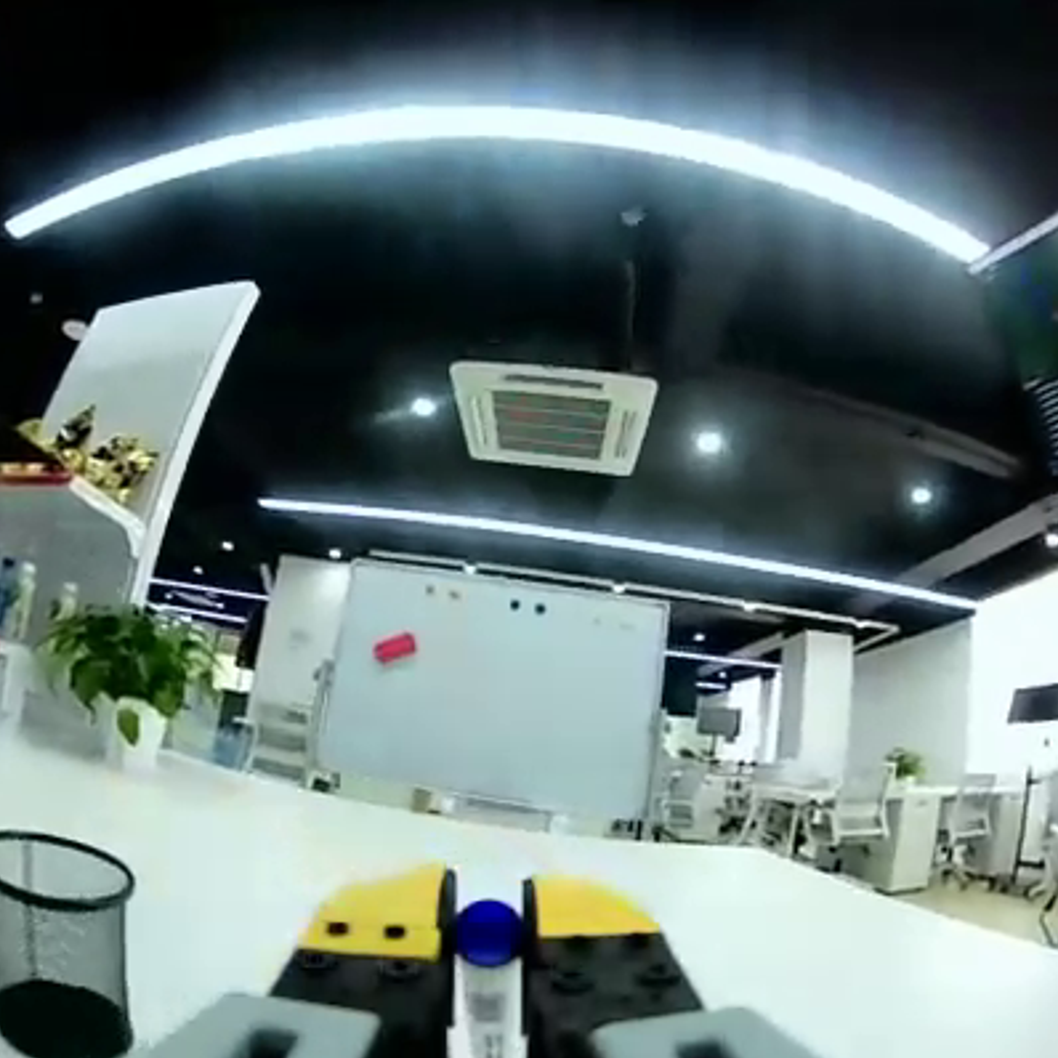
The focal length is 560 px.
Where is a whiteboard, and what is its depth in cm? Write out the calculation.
Pixel: (525, 697)
Opposite edges: (335, 661), (658, 715)
Size in the image = √((658 − 335)² + (715 − 661)²) = 327 px
Actual size ≈ 87.7 cm
Depth = focal length × actual size / size in the image = 560 × 87.7 / 327 = 150.2 cm
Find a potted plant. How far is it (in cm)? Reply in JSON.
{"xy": [134, 663], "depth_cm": 84.0}
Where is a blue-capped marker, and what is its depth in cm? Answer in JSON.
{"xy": [487, 929], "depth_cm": 9.5}
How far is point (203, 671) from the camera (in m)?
1.019
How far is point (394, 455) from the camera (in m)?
4.035
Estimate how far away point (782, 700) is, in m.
5.709
